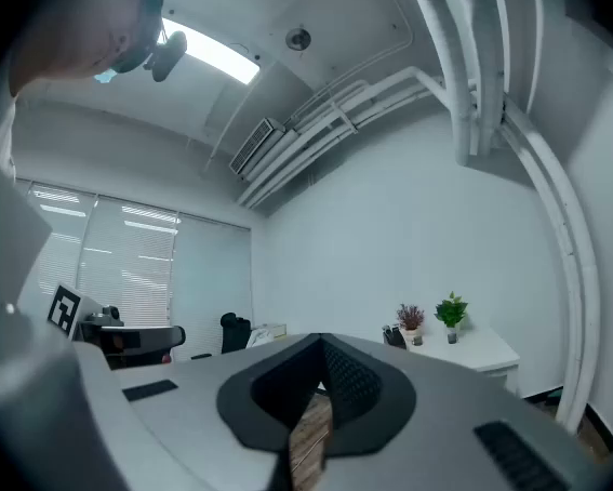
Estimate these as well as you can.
> Check which of the spot at (405,224) and the spot at (331,150) is farther from the camera. Reply in plain English.
Of the spot at (405,224) and the spot at (331,150), the more remote from the camera is the spot at (331,150).
> Distance of the spot at (447,215) from the lens? Reply in plain English.
In camera coordinates, the spot at (447,215) has a depth of 102 centimeters.
> Of the two, the spot at (398,110) and the spot at (228,251), which is closest to the camera? Reply in plain English.
Of the spot at (228,251) and the spot at (398,110), the one nearer the lens is the spot at (398,110).
